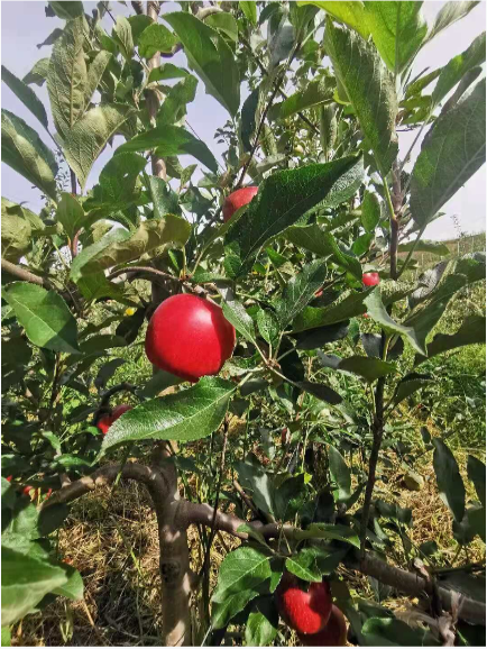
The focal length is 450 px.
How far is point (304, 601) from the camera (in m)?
0.579
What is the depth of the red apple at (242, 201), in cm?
61.3
